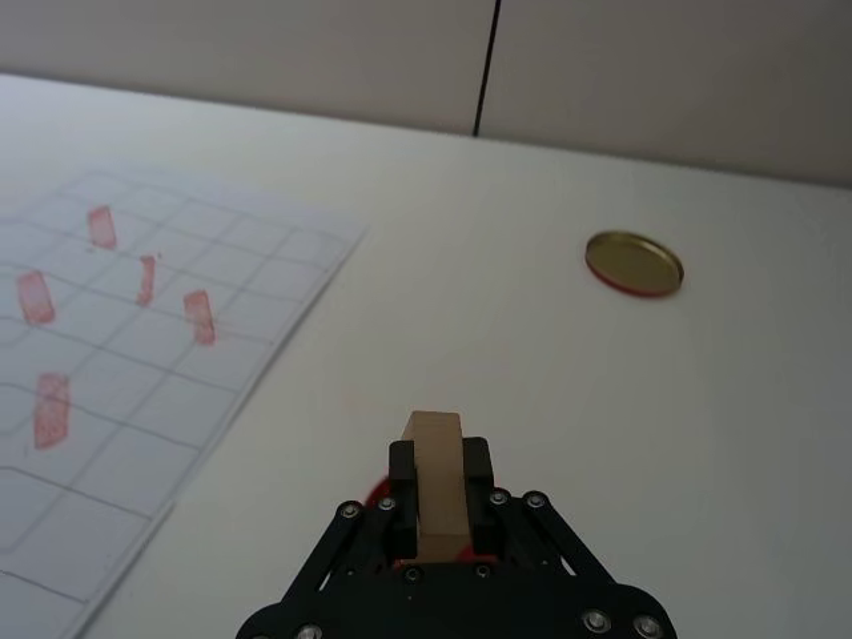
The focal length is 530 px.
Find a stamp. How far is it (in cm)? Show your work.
Location: (434, 459)
Edge pixels: (418, 487), (465, 483)
Size in pixels = √((465 − 418)² + (487 − 483)²) = 47 px
Real size ≈ 1.4 cm
Distance = focal length × real size / size in pixels = 530 × 1.4 / 47 = 15.8 cm
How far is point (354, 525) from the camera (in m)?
0.142
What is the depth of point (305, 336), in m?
0.281
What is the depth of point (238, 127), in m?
0.429
